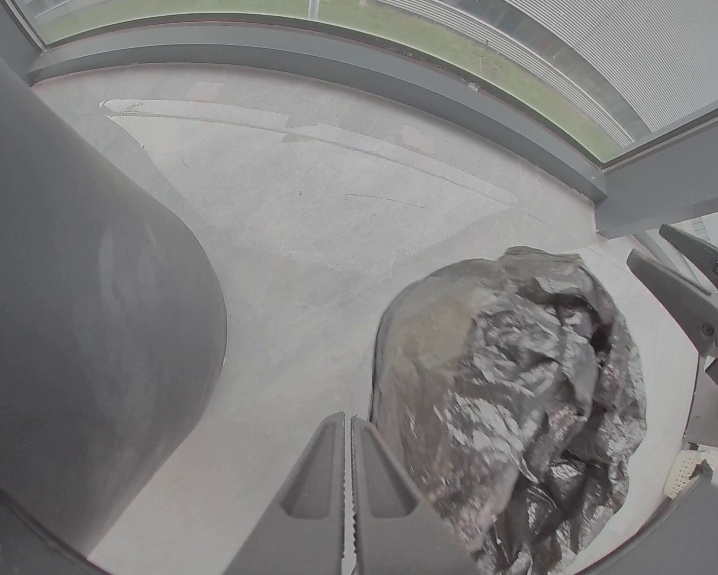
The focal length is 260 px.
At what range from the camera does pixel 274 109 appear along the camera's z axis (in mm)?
316

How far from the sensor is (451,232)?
0.365m

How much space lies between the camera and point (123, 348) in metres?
0.084

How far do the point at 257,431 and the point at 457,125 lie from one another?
56.9 centimetres

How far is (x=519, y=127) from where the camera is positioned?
362 millimetres

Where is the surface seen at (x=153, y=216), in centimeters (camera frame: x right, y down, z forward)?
(-14.2, -4.9, 14.0)

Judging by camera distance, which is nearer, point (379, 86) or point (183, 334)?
point (183, 334)

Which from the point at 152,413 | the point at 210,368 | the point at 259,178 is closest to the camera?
the point at 152,413

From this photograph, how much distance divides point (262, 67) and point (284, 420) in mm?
528

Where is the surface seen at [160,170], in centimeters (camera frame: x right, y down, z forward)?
(-27.5, -16.4, 27.4)

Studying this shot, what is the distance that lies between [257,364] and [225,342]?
0.163 feet

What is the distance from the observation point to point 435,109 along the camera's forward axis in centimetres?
36.1

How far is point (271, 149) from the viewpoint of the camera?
0.312m

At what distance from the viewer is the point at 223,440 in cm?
27.9

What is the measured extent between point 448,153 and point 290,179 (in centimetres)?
25.7

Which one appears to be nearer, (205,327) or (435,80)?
(205,327)

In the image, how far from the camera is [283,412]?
11.80 inches

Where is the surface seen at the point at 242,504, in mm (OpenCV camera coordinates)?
(-164, 317, 277)

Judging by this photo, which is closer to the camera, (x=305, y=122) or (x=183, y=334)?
(x=183, y=334)

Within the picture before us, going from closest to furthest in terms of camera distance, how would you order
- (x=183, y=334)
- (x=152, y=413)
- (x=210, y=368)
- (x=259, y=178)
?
(x=152, y=413)
(x=183, y=334)
(x=210, y=368)
(x=259, y=178)

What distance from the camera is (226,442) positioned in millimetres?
280

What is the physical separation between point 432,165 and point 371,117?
0.120 meters

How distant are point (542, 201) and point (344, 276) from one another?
417 millimetres
